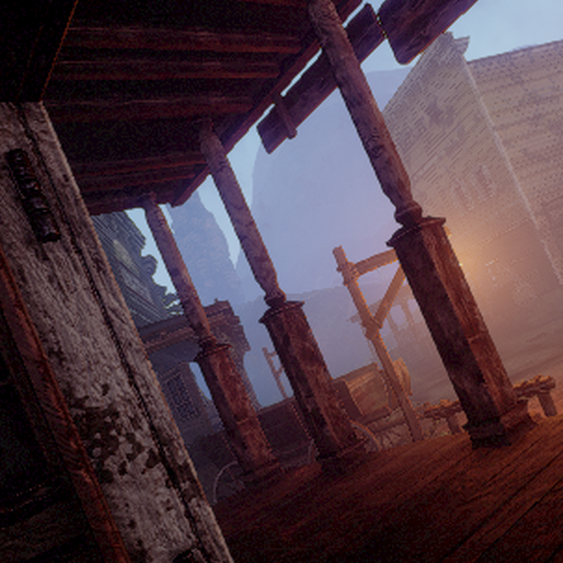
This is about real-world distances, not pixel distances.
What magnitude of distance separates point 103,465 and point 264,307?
76.5 meters

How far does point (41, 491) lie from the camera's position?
1.93 m

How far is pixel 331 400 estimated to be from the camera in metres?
5.63

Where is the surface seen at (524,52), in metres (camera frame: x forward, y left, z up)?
(25.50, -10.85, 10.13)

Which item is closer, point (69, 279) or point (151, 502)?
point (151, 502)

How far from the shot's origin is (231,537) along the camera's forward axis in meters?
4.87

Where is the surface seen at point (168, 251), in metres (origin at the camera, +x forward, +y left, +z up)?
(7.32, 1.26, 0.32)

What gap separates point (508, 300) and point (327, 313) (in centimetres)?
4593

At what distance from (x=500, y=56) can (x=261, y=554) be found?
84.8 ft

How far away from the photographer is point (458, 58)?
2493cm

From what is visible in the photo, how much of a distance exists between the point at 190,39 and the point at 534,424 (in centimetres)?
388

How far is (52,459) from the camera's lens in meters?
1.96

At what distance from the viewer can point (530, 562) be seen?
2.08m

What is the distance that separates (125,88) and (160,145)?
1.33m

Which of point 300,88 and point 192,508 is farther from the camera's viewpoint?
point 300,88

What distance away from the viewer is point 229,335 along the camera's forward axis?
1447 cm

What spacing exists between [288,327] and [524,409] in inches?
94.8

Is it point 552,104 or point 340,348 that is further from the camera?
point 340,348

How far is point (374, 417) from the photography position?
8549 mm

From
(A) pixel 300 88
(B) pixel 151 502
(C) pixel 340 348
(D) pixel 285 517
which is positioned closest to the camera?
(B) pixel 151 502

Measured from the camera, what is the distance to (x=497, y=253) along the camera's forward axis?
87.3 ft

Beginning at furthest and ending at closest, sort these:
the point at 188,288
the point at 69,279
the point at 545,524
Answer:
1. the point at 188,288
2. the point at 545,524
3. the point at 69,279

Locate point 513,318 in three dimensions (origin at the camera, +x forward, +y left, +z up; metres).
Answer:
(21.46, -8.87, -1.43)
